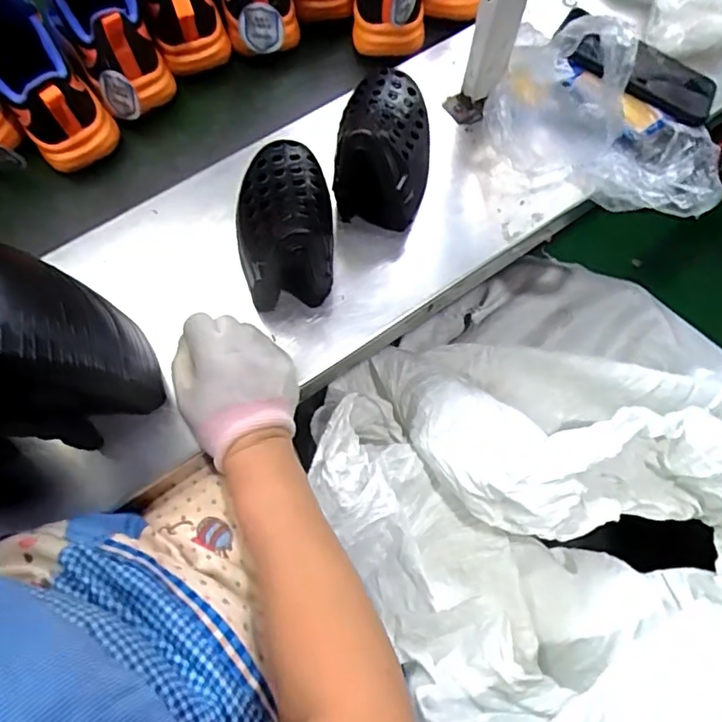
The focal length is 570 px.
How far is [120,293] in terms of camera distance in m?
0.558

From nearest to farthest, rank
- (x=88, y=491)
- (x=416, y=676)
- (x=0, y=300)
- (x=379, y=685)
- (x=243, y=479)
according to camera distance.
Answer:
(x=379, y=685) < (x=0, y=300) < (x=243, y=479) < (x=88, y=491) < (x=416, y=676)

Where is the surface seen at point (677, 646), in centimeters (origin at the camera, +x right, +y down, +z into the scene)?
(29.3, 26.2, 56.9)

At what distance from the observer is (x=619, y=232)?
50.56 inches

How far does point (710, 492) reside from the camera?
631mm

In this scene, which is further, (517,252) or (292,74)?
(292,74)

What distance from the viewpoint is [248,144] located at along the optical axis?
0.552 meters

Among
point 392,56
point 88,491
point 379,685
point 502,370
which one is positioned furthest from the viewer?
point 502,370

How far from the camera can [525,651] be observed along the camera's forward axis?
59.6 cm

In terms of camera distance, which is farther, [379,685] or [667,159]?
[667,159]

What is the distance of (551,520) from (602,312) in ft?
1.044

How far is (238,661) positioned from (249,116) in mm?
513

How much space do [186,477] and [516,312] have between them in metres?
0.454

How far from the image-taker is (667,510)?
64.3 cm

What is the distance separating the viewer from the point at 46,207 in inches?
22.47

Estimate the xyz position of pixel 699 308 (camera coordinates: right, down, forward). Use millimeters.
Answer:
(802, -129, 1378)

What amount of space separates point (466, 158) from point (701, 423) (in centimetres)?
37.3

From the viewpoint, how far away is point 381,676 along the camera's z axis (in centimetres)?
29.3

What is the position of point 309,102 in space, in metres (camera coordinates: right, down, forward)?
(-0.054, -0.271, 0.575)

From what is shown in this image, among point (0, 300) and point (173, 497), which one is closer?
point (0, 300)

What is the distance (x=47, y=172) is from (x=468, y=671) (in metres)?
0.648

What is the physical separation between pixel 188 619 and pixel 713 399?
2.024 ft

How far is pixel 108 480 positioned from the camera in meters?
0.469
